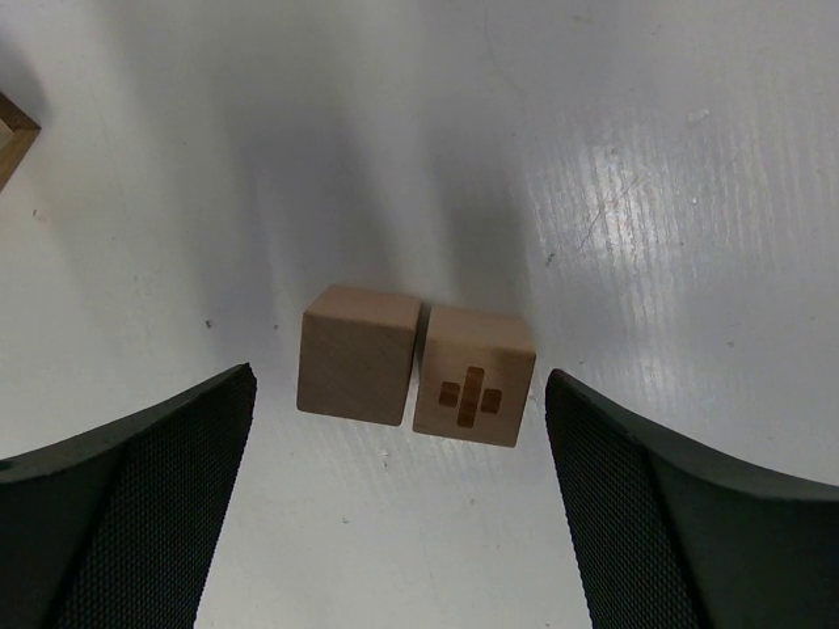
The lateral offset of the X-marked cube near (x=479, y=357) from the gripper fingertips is 2.2 cm right.
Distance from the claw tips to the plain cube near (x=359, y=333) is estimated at 2.0 cm.
